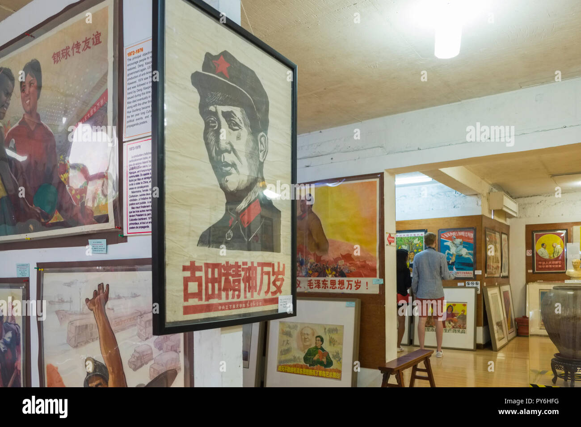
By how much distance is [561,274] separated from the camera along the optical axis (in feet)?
31.9

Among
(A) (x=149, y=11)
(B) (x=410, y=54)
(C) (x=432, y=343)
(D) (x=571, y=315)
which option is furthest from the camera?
(C) (x=432, y=343)

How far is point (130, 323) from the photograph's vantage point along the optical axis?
1731 millimetres

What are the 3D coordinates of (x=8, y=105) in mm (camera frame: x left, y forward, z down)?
(1486, 2393, -571)

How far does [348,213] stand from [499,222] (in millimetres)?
5513

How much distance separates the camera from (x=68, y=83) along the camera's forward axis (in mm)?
2062

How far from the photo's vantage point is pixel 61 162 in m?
2.06

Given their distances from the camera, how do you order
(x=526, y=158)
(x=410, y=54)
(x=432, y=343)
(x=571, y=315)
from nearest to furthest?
(x=410, y=54) → (x=571, y=315) → (x=526, y=158) → (x=432, y=343)

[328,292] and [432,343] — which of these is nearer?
[328,292]

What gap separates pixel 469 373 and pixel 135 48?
18.8ft

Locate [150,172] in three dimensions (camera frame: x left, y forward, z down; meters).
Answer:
(0.51, 1.67, -0.15)

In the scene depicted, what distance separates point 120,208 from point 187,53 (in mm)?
638

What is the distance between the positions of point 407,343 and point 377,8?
21.7 ft

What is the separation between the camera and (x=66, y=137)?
2.04m

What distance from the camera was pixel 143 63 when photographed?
174 cm

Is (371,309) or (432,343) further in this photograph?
(432,343)

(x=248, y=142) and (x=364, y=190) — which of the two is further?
(x=364, y=190)

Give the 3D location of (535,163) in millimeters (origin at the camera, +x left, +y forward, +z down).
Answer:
(-3858, 7164, -786)

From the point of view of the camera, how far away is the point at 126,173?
69.1 inches

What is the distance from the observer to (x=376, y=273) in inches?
196

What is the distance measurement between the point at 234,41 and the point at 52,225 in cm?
116

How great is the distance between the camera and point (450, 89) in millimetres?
4363

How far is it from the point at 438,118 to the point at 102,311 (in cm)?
400
